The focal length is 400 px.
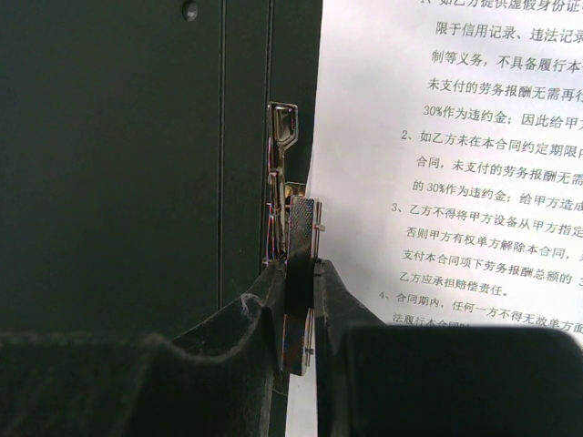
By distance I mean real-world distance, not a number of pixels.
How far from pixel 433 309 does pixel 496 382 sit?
0.13 m

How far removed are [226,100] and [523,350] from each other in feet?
0.48

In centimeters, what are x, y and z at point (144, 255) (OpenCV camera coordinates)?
(-6.8, 1.7, 18.9)

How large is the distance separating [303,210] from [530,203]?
0.08 m

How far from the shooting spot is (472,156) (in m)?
0.14

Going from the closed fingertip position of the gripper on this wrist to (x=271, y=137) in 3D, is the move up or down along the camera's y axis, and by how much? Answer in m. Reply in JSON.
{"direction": "up", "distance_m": 0.049}

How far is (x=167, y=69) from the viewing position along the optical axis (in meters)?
0.17

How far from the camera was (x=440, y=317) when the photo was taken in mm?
151

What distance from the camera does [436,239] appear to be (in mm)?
144

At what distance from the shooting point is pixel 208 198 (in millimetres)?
171

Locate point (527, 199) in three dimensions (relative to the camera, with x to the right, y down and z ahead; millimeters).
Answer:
(84, -7, 133)

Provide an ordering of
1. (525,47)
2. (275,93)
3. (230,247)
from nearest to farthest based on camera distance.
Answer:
(525,47)
(275,93)
(230,247)

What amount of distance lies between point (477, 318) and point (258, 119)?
0.377ft

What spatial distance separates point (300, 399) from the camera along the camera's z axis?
0.18 m

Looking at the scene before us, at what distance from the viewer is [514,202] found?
0.14 meters

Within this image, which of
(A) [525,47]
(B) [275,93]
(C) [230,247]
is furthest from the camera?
(C) [230,247]

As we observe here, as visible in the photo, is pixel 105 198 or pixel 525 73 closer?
pixel 525 73

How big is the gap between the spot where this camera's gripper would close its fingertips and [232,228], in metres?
0.04

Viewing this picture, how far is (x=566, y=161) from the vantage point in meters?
0.13

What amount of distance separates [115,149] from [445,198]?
142 millimetres

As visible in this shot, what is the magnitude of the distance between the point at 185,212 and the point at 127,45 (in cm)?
7.3

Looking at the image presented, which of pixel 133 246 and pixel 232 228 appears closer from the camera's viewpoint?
pixel 232 228

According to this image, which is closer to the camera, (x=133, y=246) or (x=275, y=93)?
(x=275, y=93)

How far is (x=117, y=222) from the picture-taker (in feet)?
0.62

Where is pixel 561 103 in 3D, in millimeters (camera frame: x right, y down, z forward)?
(90, -38, 124)

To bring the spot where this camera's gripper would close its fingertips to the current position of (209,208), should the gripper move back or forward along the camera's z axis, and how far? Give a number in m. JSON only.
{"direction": "forward", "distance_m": 0.022}

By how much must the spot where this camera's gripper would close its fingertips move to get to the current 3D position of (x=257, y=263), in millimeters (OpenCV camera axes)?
(-17, 0, 20)
